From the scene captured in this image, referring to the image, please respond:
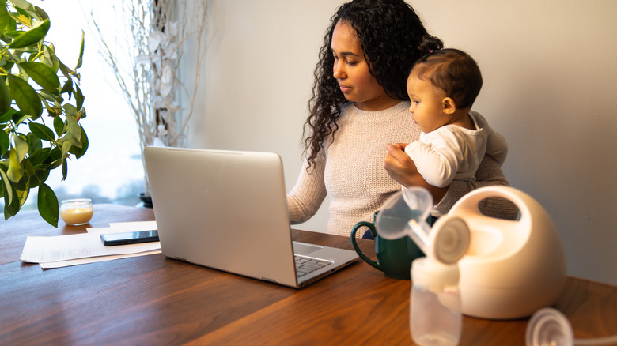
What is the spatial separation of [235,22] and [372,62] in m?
1.50

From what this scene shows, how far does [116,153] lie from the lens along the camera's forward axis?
2842 millimetres

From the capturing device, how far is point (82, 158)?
8.76 ft

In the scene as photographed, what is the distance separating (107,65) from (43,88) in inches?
85.6

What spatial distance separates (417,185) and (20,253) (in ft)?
3.17

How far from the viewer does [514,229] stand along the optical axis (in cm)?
65

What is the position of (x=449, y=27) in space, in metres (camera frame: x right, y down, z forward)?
(0.54, -0.56, 1.82)

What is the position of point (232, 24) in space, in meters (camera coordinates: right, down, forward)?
(-0.44, -0.86, 2.75)

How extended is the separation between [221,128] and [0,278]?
6.82 ft

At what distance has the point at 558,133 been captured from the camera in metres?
1.60

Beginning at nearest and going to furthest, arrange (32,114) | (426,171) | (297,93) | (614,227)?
(32,114) → (426,171) → (614,227) → (297,93)

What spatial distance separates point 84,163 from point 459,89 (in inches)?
88.5

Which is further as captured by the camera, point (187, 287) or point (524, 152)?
point (524, 152)

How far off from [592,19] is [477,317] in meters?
1.27

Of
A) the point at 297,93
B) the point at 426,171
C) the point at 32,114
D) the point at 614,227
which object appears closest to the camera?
the point at 32,114

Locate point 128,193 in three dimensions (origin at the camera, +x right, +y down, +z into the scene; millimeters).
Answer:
(-1117, 125, 2936)

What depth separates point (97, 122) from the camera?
273 centimetres

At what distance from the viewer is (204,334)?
0.64 meters

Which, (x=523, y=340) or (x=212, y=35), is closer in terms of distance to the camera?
(x=523, y=340)

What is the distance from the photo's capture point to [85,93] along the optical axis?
8.74ft

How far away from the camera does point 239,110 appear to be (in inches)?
110

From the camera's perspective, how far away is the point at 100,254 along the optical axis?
1.04 m

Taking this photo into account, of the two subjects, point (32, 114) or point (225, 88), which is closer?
point (32, 114)
